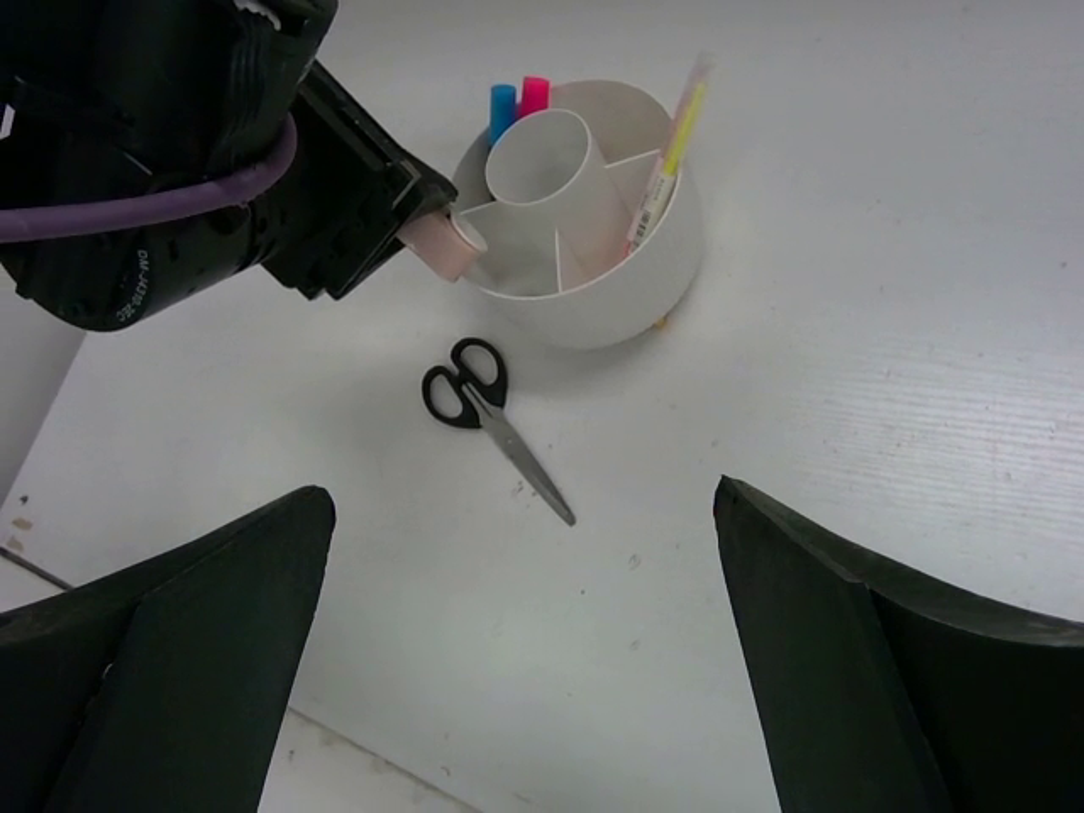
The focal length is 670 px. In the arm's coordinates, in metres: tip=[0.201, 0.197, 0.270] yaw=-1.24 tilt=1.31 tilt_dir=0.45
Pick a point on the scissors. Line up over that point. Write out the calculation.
Scissors: pixel (483, 407)
Going straight down, the gripper lands at: (724, 617)
Gap right in the picture ≈ -0.144 m
Gap up in the picture ≈ 0.145 m
Picture right, in the arm's axes = (cos(yaw), sin(yaw)) = (cos(-1.24), sin(-1.24)) = (0.325, -0.946)
Picture up, in the arm's axes = (-sin(yaw), cos(yaw)) = (0.946, 0.325)
Move = gap right × picture right + gap up × picture up = -0.144 × (0.325, -0.946) + 0.145 × (0.946, 0.325) = (0.090, 0.183) m
Goal = tip + move = (0.201, 0.197) + (0.090, 0.183) = (0.291, 0.380) m
Length of the move = √(0.090² + 0.183²) = 0.204 m
Lined up before moving (within 0.02 m)? 0.204 ≥ 0.02, so no
